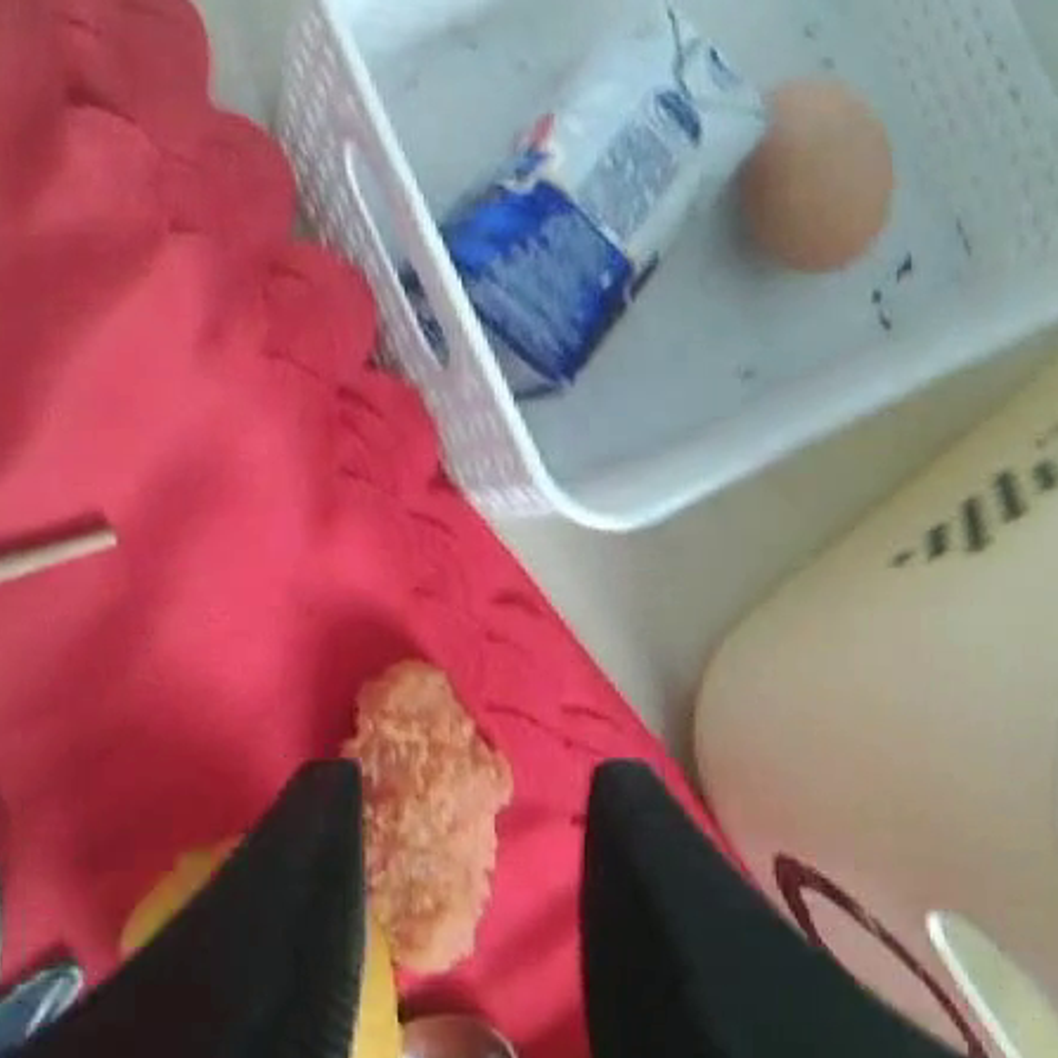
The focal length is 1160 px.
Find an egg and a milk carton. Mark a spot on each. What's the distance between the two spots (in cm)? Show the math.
Egg: pixel (817, 173), depth ≈ 32.9 cm
Milk carton: pixel (585, 192), depth ≈ 27.4 cm
Gap in the image plane ≈ 7.3 cm
Depth gap = 32.9 − 27.4 = 5.5 cm
Distance = √(gap in the image plane² + depth gap²) = √(7.3² + 5.5²) = 9.1 cm
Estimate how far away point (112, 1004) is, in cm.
7.4
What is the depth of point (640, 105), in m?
0.28
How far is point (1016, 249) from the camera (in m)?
0.36
